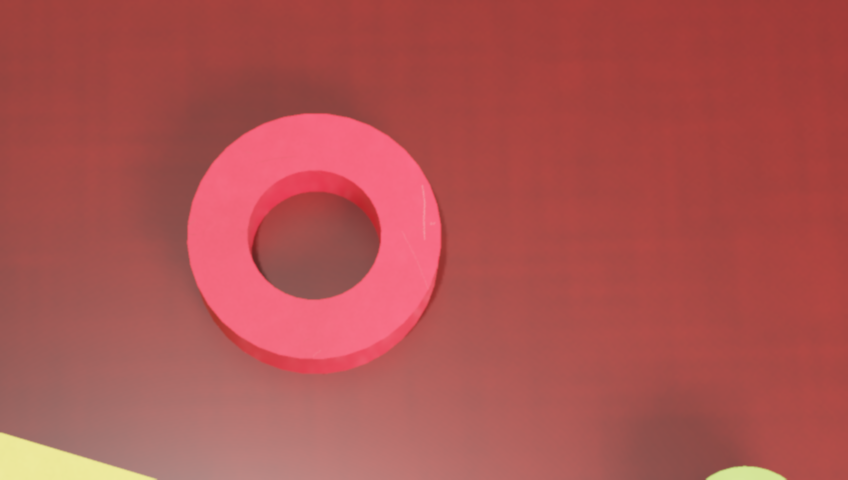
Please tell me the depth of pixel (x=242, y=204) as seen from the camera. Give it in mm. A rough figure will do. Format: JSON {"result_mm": 525}
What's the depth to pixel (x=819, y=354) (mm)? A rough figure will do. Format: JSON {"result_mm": 539}
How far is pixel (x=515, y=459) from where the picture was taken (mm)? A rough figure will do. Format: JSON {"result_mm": 531}
